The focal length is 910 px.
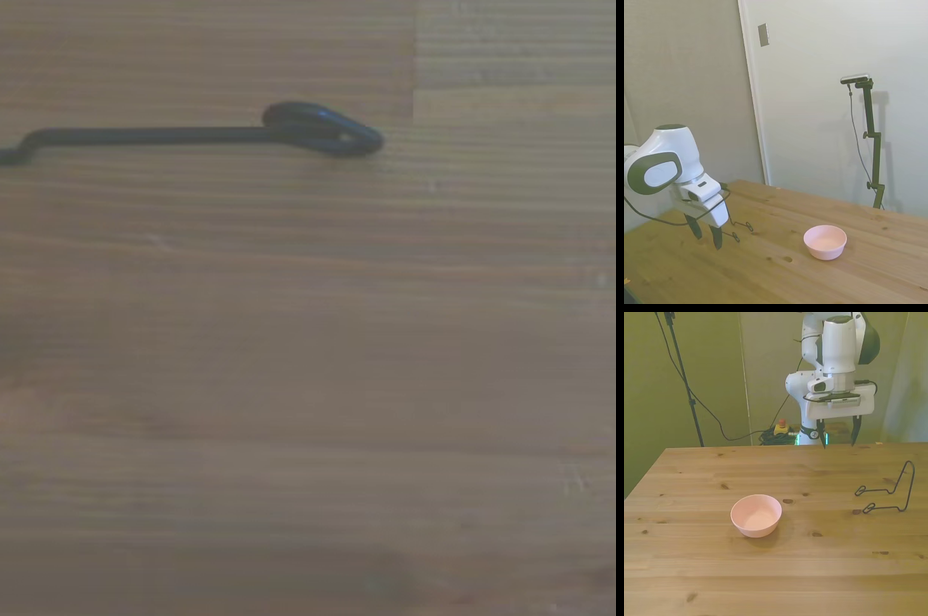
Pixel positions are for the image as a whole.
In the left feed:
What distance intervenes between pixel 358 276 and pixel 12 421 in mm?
105

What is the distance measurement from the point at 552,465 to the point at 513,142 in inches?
3.63

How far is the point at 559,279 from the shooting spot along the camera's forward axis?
25.4 cm

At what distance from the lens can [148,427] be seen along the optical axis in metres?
0.26

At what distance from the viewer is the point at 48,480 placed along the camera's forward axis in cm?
26.1

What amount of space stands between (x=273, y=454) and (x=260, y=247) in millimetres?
59

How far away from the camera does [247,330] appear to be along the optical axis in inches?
10.29

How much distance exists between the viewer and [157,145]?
10.73 inches

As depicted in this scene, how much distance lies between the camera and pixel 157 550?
25.5cm

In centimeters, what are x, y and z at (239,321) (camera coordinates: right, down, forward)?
(-1.9, 0.4, 26.2)

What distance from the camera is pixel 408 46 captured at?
26.9 centimetres

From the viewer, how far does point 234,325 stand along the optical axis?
0.859 feet

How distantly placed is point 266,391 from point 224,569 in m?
0.05

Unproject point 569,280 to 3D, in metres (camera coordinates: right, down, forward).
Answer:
(0.073, -0.008, 0.253)
